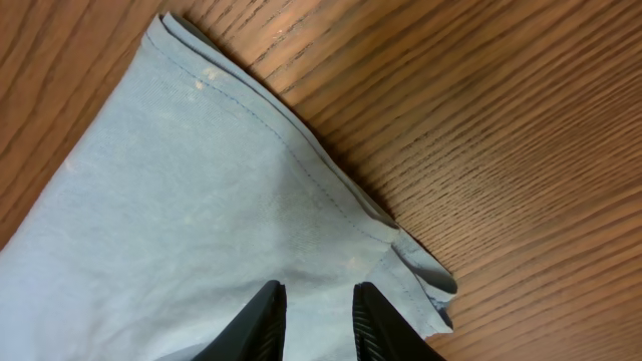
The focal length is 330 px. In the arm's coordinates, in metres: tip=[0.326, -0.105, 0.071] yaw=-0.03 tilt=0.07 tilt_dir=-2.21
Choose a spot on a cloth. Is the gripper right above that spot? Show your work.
Cloth: pixel (199, 204)
Spot straight below the gripper: (324, 176)
Gap right in the picture ≈ -0.068 m
Gap up in the picture ≈ -0.020 m
Picture right, in the arm's axes = (cos(yaw), sin(yaw)) = (cos(-0.03), sin(-0.03)) = (1.000, -0.030)
Picture up, in the arm's axes = (-sin(yaw), cos(yaw)) = (0.030, 1.000)
Move = gap right × picture right + gap up × picture up = -0.068 × (1.000, -0.030) + (-0.020) × (0.030, 1.000) = (-0.069, -0.018) m
Target = tip + move = (0.326, -0.105) + (-0.069, -0.018) = (0.257, -0.123) m
Length of the move = √((-0.069)² + (-0.018)²) = 0.071 m
Lined up (within 0.02 m)? 0.071 ≥ 0.02, so no
